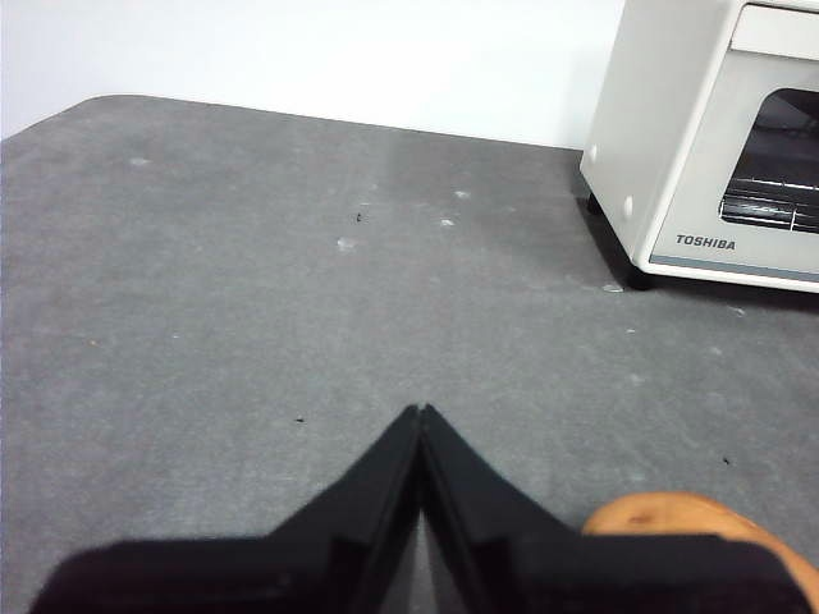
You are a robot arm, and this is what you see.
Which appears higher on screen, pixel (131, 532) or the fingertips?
the fingertips

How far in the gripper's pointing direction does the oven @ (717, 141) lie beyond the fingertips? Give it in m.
0.269

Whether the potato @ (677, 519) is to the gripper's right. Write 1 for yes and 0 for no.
1

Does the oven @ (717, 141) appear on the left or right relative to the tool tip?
right

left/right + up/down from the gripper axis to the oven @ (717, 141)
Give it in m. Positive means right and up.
(0.183, 0.041)

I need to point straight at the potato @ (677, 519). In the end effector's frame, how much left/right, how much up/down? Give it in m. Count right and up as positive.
(0.091, -0.073)

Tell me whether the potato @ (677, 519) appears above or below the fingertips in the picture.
below

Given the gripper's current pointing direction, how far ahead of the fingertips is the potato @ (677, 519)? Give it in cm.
6.3

